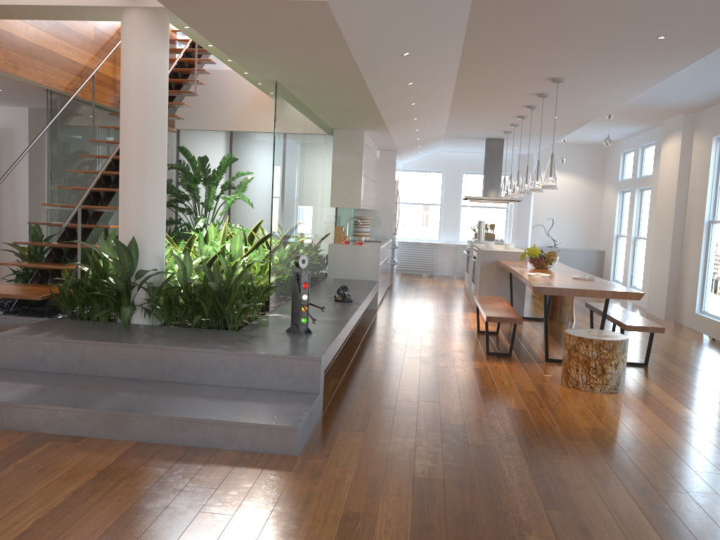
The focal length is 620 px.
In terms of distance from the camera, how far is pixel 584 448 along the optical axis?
347 centimetres

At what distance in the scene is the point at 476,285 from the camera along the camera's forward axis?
8.50 meters

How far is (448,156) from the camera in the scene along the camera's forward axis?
41.9 feet

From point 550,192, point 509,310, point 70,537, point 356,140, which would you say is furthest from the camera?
point 550,192

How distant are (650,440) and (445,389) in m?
1.39

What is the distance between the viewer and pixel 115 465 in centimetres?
295

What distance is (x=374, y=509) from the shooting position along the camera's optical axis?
104 inches

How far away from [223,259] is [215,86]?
439cm

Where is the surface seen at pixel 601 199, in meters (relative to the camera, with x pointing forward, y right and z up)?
(11.99, 4.64, 1.36)

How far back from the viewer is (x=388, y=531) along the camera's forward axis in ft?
8.09

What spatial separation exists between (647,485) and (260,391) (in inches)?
84.0

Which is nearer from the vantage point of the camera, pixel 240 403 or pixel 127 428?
pixel 127 428

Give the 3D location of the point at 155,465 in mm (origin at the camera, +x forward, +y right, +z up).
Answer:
(2970, -976, -933)

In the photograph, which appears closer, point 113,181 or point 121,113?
point 121,113

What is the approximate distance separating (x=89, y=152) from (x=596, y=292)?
5373 mm

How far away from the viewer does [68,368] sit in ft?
12.8

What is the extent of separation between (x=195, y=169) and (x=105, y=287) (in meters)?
3.35

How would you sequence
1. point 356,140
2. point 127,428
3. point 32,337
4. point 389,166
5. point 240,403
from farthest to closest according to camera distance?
point 389,166
point 356,140
point 32,337
point 240,403
point 127,428

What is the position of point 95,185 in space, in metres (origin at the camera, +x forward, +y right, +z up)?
(6.08, -2.57, 0.83)

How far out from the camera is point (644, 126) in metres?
9.25

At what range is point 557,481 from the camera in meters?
3.01

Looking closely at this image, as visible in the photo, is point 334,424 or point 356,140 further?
point 356,140

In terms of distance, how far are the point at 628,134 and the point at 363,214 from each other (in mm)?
4544
